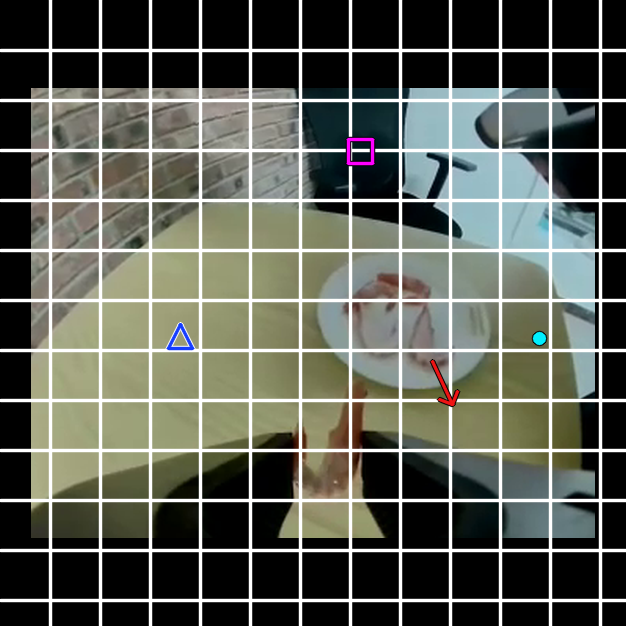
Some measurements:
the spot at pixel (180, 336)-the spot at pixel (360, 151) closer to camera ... spot at pixel (180, 336)
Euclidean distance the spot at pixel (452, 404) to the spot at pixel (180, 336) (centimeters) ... 24.8
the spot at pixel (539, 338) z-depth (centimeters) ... 17.0
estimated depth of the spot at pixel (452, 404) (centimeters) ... 14.9
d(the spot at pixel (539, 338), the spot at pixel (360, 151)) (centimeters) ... 104.1
